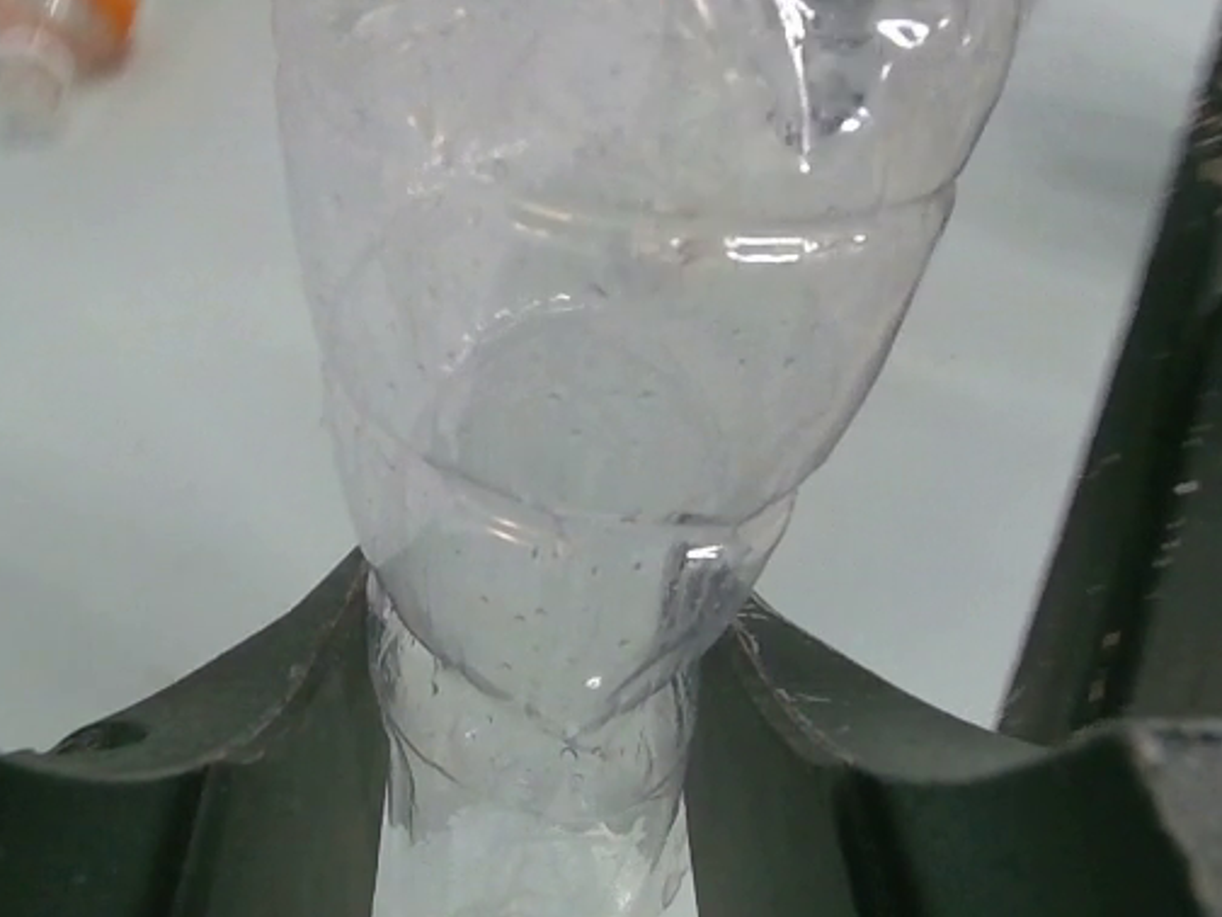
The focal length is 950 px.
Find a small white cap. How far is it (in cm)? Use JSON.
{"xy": [35, 61], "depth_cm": 40.1}
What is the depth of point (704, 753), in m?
0.119
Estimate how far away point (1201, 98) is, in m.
0.433
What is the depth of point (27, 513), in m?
0.332
